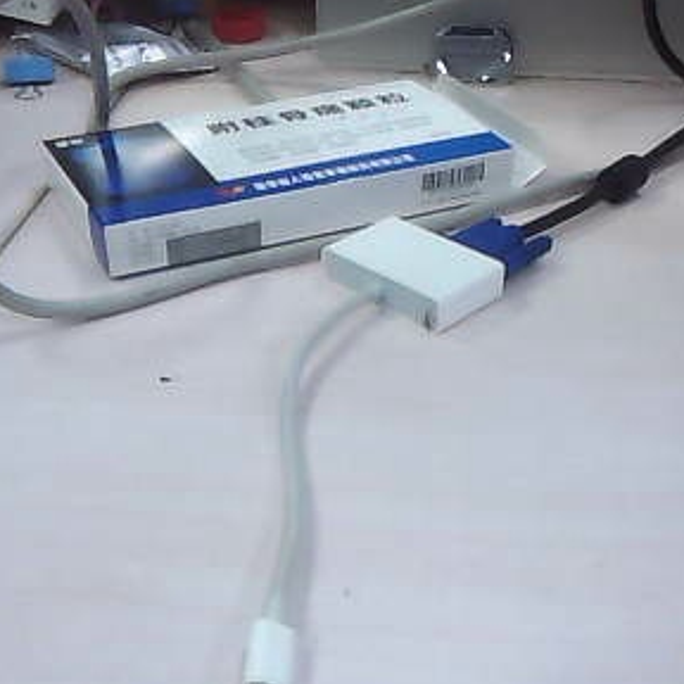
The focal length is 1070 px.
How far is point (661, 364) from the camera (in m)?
0.37
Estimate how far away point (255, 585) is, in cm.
28.9
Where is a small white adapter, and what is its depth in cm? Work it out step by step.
Position in the image: (416, 269)
Edge pixels: (342, 239), (484, 304)
Span in pixels = sqrt((484 - 342)^2 + (304 - 239)^2) = 156 px
True span ≈ 6.2 cm
Depth = focal length * true span / span in pixels = 1070 * 6.2 / 156 = 42.5 cm
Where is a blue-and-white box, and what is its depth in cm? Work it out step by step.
Position in the image: (200, 186)
Edge pixels: (76, 209), (502, 135)
Span in pixels = sqrt((502 - 76)^2 + (209 - 135)^2) = 432 px
True span ≈ 18.9 cm
Depth = focal length * true span / span in pixels = 1070 * 18.9 / 432 = 46.8 cm
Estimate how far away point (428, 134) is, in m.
0.48
